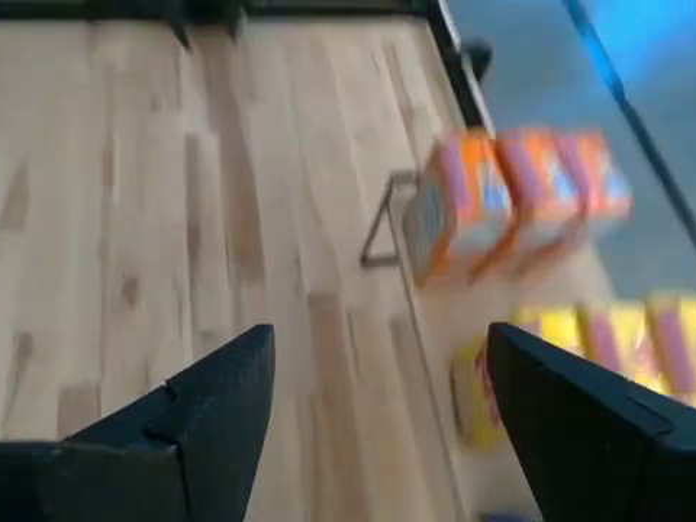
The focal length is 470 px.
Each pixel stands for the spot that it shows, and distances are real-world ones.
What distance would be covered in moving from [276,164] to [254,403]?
1.874 ft

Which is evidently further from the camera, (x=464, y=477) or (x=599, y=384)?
(x=464, y=477)

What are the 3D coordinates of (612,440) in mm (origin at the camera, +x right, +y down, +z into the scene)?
(36, 24, 64)

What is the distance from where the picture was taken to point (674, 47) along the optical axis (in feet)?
7.625

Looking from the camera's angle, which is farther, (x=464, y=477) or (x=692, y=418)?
(x=464, y=477)

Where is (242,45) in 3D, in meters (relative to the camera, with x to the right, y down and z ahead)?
(-0.162, -0.331, 0.718)

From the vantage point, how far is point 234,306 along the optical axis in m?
0.539

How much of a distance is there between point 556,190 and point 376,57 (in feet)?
1.691

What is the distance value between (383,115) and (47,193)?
46.0 centimetres

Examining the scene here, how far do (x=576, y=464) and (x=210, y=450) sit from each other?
0.056 m

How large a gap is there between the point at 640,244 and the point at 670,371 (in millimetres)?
1736

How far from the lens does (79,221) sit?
1.823 feet

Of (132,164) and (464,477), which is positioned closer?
(464,477)

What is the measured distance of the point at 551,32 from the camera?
2258 millimetres

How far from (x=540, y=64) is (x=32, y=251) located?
87.26 inches

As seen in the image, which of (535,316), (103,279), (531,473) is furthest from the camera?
(103,279)

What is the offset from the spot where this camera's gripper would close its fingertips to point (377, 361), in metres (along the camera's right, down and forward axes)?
(0.024, 0.096, 0.426)

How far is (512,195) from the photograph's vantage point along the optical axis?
32.4cm

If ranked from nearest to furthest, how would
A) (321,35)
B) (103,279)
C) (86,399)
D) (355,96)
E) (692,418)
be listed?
(692,418) < (86,399) < (103,279) < (355,96) < (321,35)

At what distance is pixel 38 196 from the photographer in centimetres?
56.2

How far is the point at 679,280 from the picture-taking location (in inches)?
67.37

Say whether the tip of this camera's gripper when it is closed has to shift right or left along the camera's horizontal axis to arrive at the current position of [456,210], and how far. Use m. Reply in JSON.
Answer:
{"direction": "right", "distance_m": 0.062}

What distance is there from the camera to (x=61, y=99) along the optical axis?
628mm

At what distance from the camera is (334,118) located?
2.234 ft

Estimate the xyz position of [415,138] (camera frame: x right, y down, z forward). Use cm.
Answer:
(9.8, -17.9, 68.6)

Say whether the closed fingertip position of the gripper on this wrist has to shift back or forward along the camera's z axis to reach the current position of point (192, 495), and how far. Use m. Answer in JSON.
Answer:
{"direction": "back", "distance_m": 0.046}

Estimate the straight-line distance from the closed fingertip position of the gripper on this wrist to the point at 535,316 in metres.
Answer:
0.204
